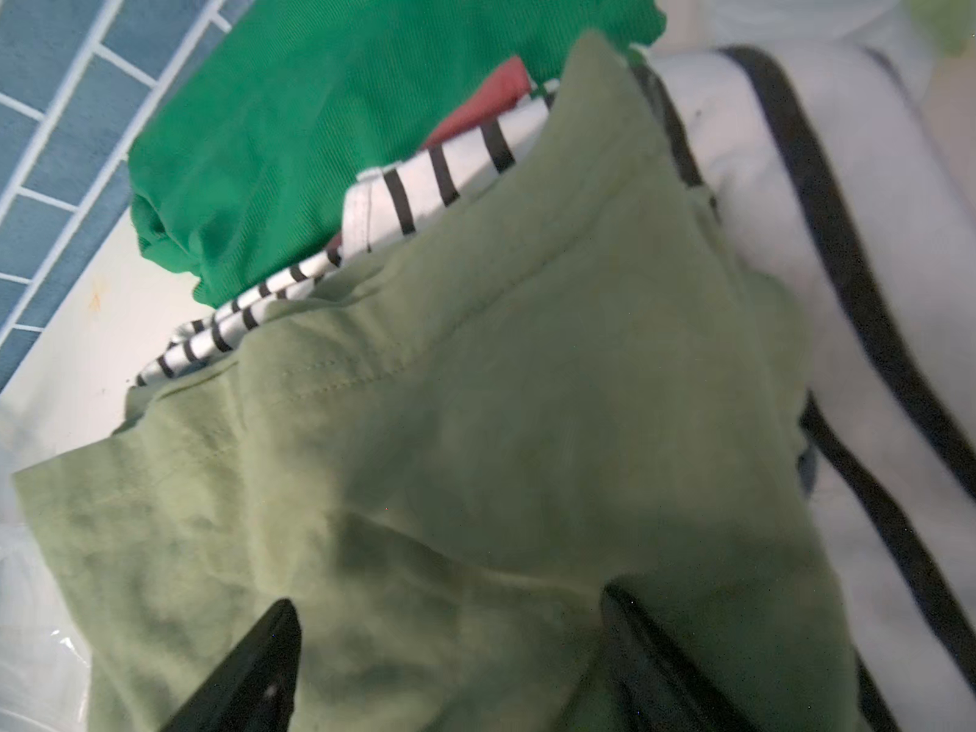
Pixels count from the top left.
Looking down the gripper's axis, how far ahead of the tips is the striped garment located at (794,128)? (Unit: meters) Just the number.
0.027
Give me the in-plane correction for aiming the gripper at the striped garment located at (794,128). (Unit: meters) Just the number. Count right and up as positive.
[+0.065, +0.092]
